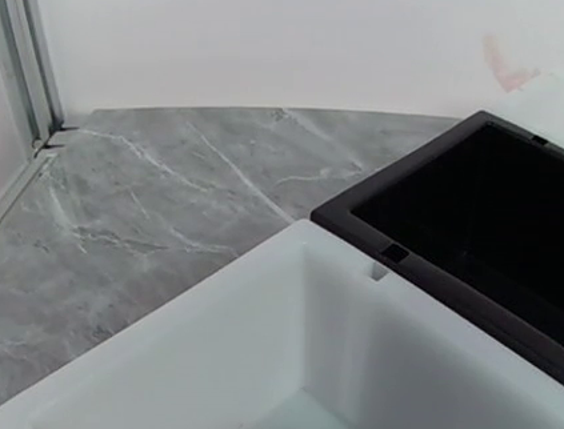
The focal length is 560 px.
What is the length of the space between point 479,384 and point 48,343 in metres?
0.201

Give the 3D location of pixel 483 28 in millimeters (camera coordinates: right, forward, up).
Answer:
(158, 398, 149)

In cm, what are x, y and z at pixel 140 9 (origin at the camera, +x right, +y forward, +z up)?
(-11.3, 42.7, 17.1)

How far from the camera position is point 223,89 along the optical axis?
1.505ft

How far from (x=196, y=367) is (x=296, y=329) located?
0.046 metres

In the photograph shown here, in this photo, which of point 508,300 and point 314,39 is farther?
point 314,39

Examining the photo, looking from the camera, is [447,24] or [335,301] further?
[447,24]

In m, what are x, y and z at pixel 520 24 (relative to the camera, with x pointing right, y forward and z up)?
(0.189, 0.390, 0.154)

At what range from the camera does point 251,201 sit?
33.4 cm

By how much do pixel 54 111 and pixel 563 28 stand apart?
446 mm

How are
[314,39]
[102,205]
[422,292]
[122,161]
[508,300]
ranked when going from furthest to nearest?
[314,39] > [122,161] > [102,205] > [508,300] > [422,292]

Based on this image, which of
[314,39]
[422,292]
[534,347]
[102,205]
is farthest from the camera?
[314,39]

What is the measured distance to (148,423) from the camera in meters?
0.163

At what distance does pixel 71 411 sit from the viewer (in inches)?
5.30

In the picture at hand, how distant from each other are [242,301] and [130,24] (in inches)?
13.57

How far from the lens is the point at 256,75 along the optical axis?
449mm

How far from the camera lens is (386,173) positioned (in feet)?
0.682

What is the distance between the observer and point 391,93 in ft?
1.443

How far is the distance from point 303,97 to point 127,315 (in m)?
0.256

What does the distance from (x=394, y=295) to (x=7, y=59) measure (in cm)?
41.2

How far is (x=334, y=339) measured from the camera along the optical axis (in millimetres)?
192

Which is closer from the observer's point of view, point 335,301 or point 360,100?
point 335,301

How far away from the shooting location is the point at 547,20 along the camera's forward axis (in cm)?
38.3
